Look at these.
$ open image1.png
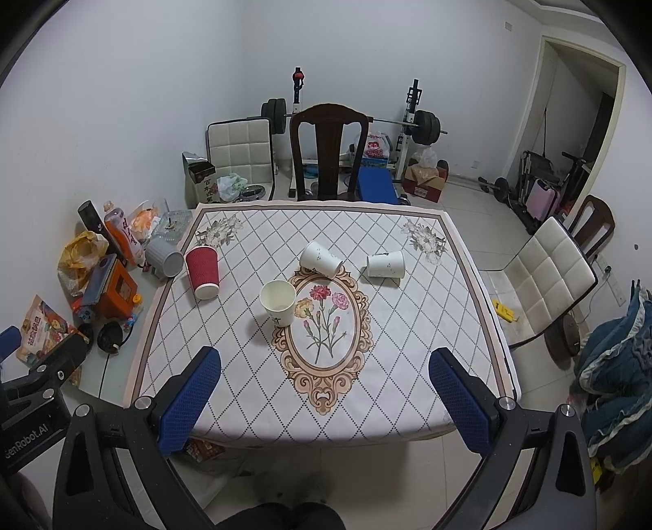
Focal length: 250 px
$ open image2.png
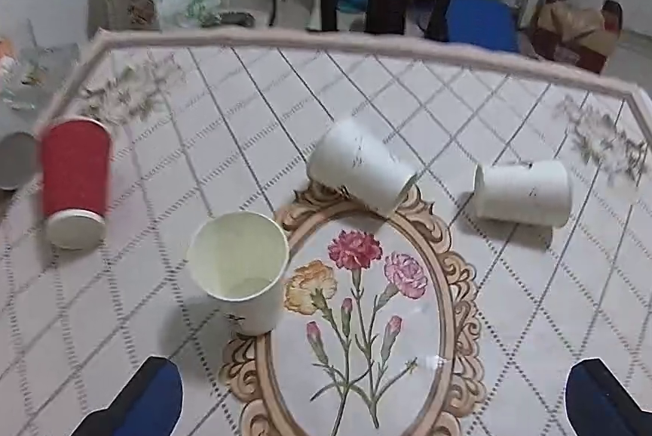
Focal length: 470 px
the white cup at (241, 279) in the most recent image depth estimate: 33.1 centimeters
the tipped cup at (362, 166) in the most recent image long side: 9.5 centimeters
